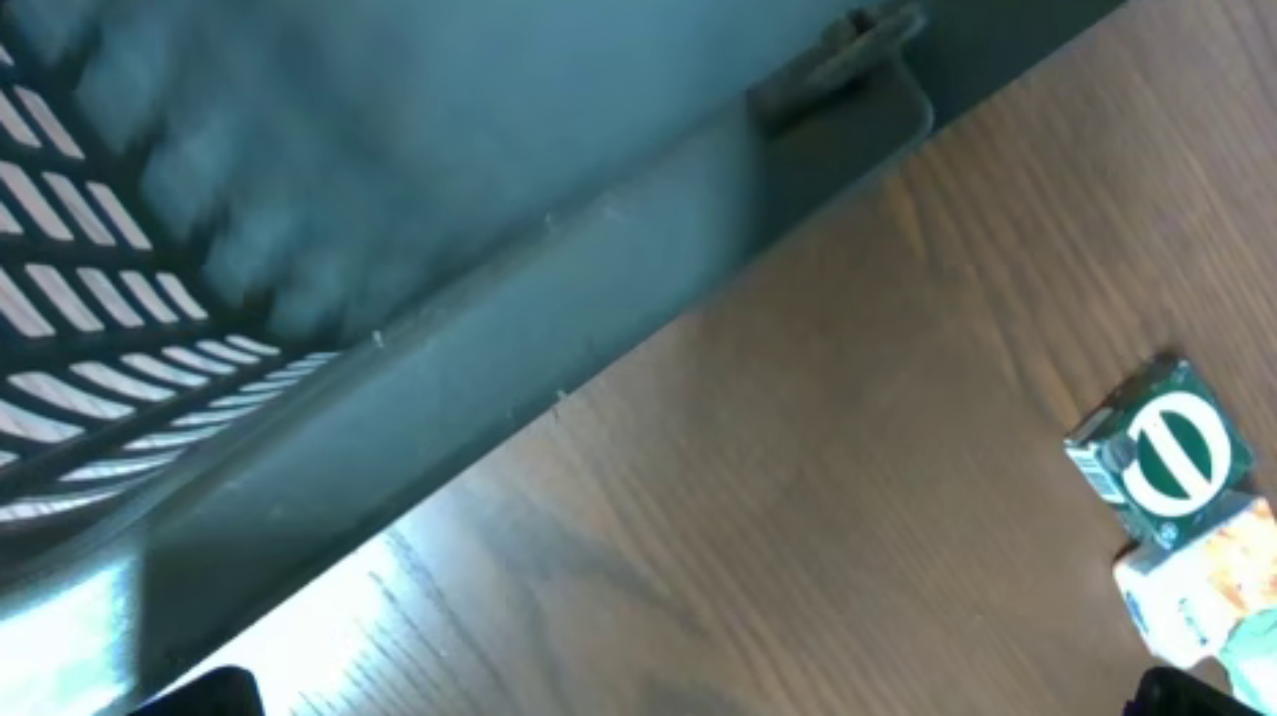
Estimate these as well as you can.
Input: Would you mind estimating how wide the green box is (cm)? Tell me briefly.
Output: The green box: about 6.6 cm.
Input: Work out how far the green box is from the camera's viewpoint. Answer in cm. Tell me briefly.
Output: Around 39.7 cm.
